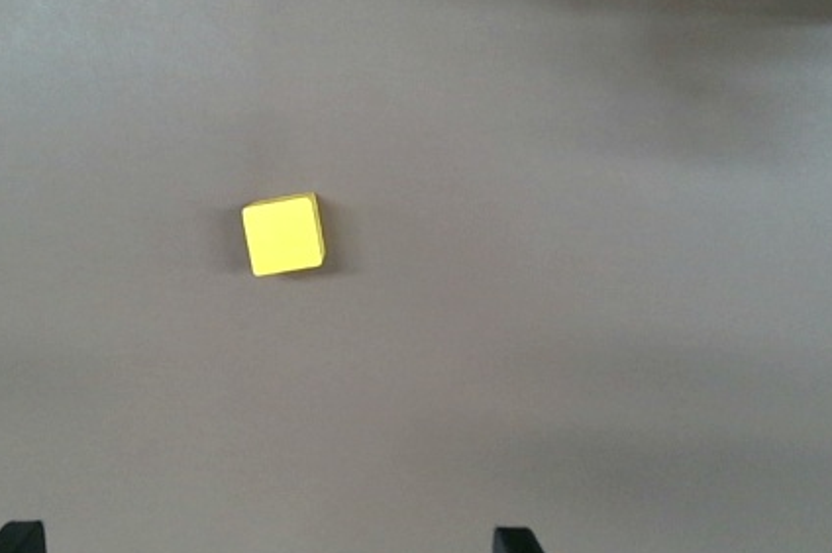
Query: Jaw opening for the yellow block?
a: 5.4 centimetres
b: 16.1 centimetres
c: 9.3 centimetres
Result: a
